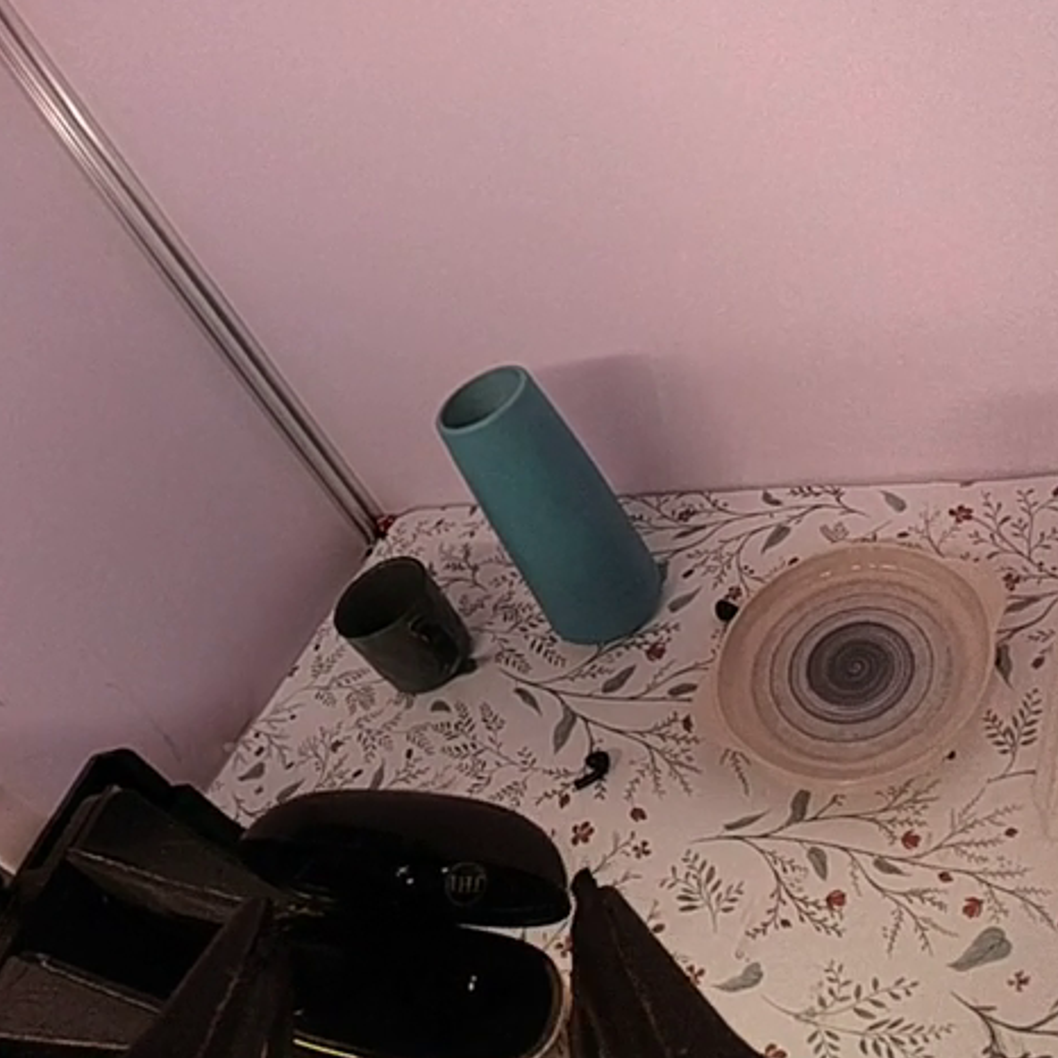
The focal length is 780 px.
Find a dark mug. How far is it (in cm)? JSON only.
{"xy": [405, 625], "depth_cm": 60.3}
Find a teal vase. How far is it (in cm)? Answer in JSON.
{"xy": [552, 507], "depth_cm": 51.6}
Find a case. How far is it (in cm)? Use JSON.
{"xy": [416, 886], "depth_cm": 10.6}
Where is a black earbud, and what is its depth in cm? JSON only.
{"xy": [593, 768], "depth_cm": 50.2}
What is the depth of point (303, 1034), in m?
0.106
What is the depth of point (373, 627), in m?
0.660
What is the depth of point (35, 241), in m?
0.664
